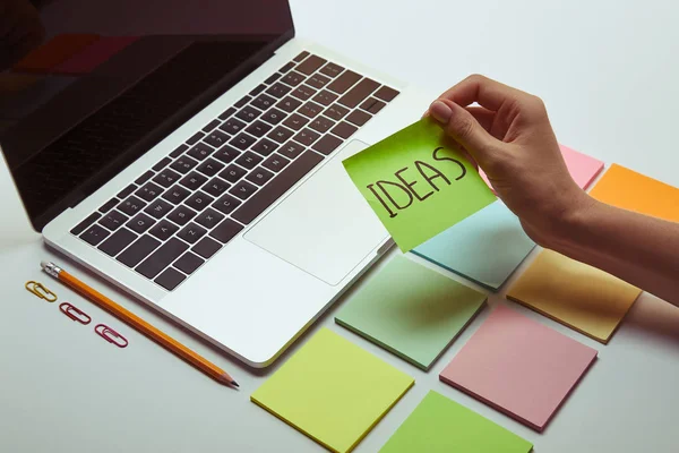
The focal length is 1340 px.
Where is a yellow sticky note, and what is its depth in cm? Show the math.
Position in the image: (575, 295)
Edge pixels: (520, 278), (626, 312)
Size in the image = sqrt((626 - 520)^2 + (312 - 278)^2) = 111 px
True size: about 7.8 cm
Distance from the camera = focal length * true size / size in the image = 1340 * 7.8 / 111 = 94.2 cm
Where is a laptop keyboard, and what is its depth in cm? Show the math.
Position in the image: (233, 169)
Edge pixels: (113, 257), (362, 76)
Size in the image = sqrt((362 - 113)^2 + (257 - 76)^2) = 308 px
True size: about 23.8 cm
Distance from the camera = focal length * true size / size in the image = 1340 * 23.8 / 308 = 103.5 cm
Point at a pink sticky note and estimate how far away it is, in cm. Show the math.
Position in the image: (518, 367)
Edge pixels: (450, 361), (583, 374)
Size in the image = sqrt((583 - 450)^2 + (374 - 361)^2) = 134 px
True size: about 8.9 cm
Distance from the camera = focal length * true size / size in the image = 1340 * 8.9 / 134 = 89.0 cm
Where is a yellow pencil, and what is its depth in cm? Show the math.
Position in the image: (138, 325)
Edge pixels: (41, 264), (235, 386)
Size in the image = sqrt((235 - 41)^2 + (386 - 264)^2) = 229 px
True size: about 16.1 cm
Distance from the camera = focal length * true size / size in the image = 1340 * 16.1 / 229 = 94.2 cm
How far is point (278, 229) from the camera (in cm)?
98.6
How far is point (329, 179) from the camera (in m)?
1.026
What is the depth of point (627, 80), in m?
1.130
